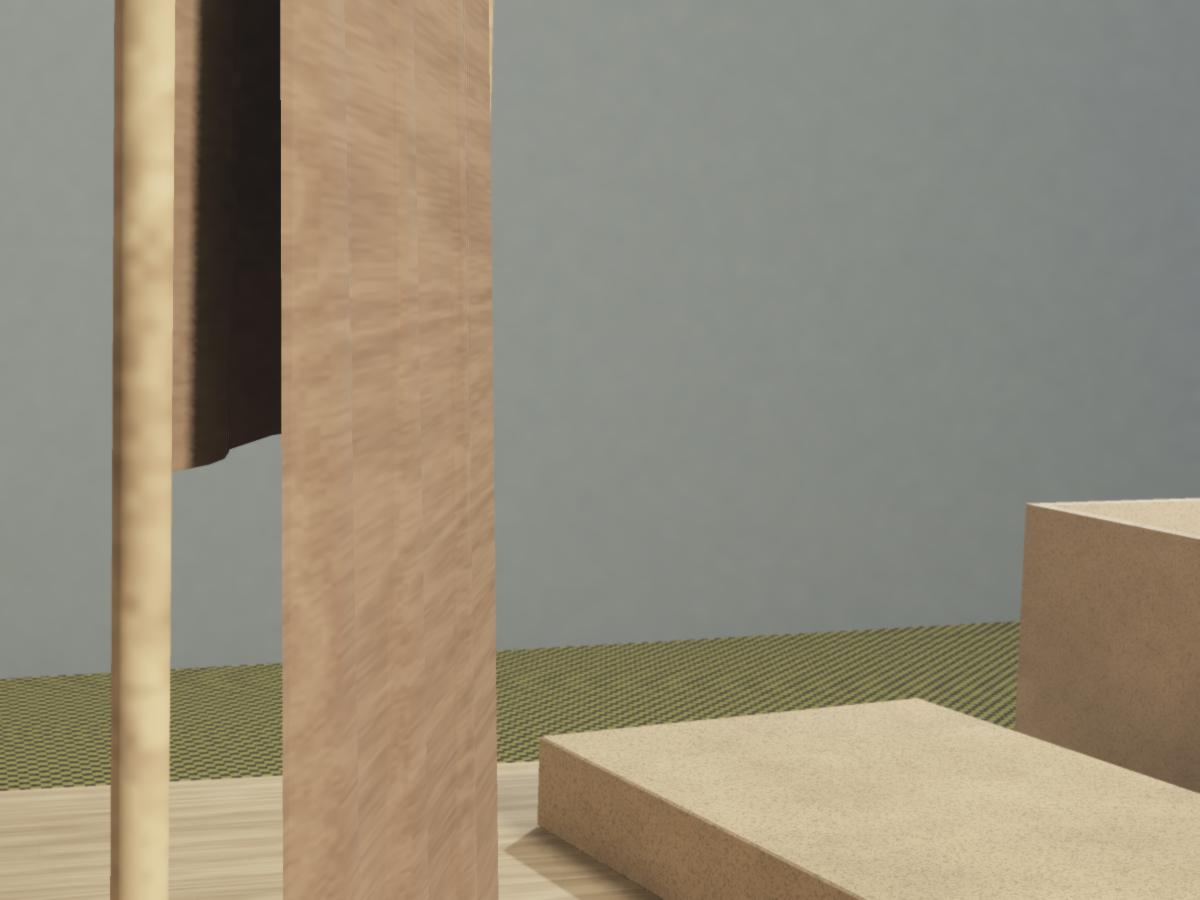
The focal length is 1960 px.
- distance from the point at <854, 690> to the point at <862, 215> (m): 1.14
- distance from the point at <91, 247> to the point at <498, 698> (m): 1.16
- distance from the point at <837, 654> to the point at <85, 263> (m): 1.77
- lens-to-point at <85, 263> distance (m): 3.75
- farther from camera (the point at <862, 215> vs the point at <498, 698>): point at <862, 215>
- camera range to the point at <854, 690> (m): 3.88
